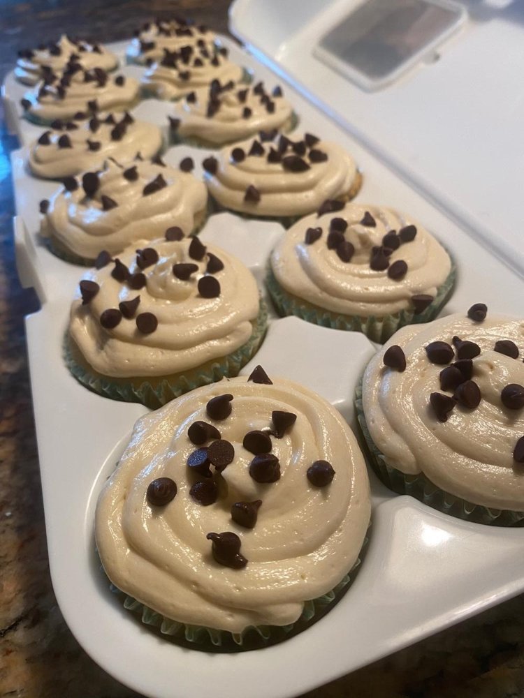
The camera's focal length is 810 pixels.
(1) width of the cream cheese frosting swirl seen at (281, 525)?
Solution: 7.1cm
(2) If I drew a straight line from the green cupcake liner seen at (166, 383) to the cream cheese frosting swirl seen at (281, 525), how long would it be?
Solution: 7.0cm
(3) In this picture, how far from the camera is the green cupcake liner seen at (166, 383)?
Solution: 25.5cm
